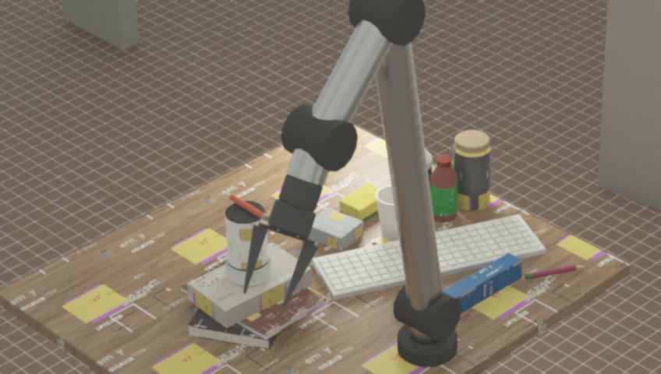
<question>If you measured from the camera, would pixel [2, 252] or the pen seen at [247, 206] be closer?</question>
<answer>the pen seen at [247, 206]</answer>
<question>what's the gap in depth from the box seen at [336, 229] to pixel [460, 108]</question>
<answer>5.7 feet</answer>
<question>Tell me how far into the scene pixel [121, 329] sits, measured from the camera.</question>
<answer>11.7 feet</answer>
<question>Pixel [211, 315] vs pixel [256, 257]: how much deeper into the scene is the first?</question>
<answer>1.6 feet</answer>
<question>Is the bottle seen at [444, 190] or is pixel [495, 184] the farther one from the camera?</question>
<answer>pixel [495, 184]</answer>
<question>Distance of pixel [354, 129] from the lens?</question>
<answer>10.0 feet</answer>
